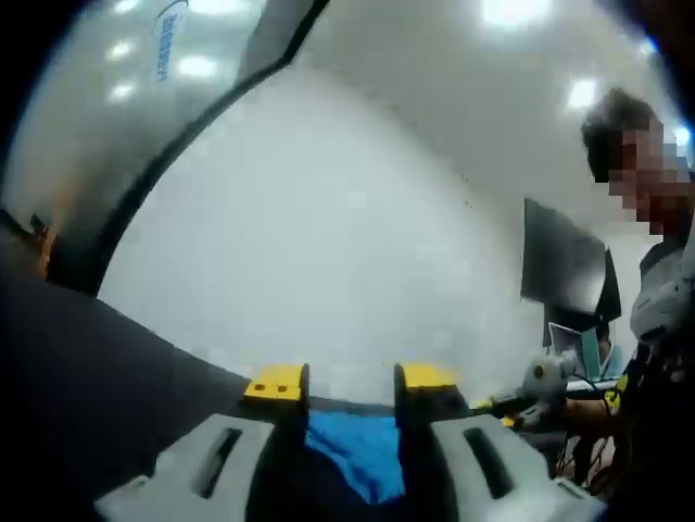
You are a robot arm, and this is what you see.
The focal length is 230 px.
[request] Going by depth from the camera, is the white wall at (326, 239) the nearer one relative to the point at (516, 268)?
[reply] yep
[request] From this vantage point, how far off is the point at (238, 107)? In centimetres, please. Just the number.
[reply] 78.4
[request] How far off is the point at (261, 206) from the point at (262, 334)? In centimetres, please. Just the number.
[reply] 43.6
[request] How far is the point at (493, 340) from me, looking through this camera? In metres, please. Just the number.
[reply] 1.396
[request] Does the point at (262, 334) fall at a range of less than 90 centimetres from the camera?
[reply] yep
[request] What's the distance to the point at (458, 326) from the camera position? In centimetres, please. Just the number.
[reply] 118.3
